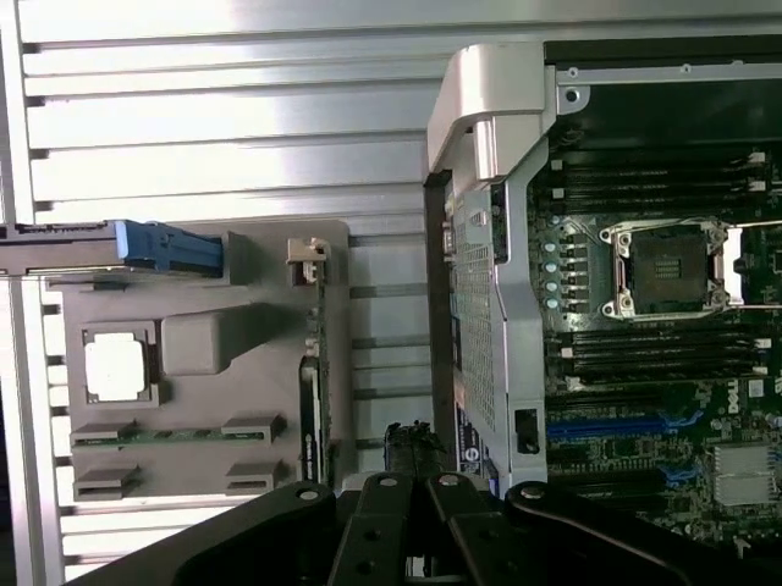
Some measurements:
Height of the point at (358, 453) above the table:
0.0 centimetres
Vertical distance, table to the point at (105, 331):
1.9 centimetres
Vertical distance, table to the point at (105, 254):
15.8 centimetres
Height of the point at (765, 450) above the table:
2.0 centimetres
